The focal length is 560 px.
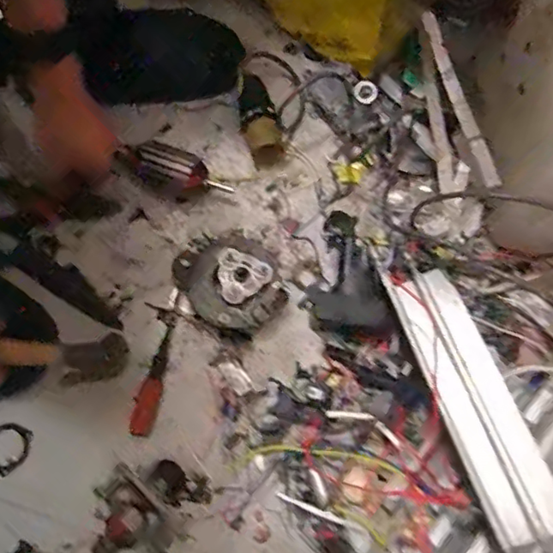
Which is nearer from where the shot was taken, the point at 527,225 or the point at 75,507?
the point at 75,507

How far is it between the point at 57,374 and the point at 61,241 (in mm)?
153

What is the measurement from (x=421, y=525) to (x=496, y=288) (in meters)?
0.264

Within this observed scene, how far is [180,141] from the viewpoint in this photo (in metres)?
0.675

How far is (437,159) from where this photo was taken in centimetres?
66.4

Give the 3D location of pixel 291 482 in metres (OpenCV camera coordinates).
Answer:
(0.014, 0.207, 0.584)

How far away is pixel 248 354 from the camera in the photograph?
0.617m

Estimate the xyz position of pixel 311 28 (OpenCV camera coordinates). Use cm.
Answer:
(4.5, -31.6, 69.8)

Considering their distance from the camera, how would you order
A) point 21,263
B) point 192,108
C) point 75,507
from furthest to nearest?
point 192,108
point 21,263
point 75,507

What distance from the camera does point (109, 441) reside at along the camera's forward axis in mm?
582

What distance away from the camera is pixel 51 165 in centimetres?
65.5

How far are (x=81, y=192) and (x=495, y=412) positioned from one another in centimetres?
50.5

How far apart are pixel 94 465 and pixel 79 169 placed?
33.4cm

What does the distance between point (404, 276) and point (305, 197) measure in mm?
152

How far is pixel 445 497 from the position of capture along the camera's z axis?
22.07 inches

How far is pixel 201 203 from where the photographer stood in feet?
2.158

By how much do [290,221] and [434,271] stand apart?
0.565ft

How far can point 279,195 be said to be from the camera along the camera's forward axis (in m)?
0.673

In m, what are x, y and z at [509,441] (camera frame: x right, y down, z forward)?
(0.214, 0.151, 0.539)

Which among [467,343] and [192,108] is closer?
[467,343]

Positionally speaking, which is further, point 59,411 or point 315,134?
point 315,134

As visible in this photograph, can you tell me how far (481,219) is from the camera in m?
0.652

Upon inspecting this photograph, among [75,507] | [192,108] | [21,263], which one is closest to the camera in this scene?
[75,507]
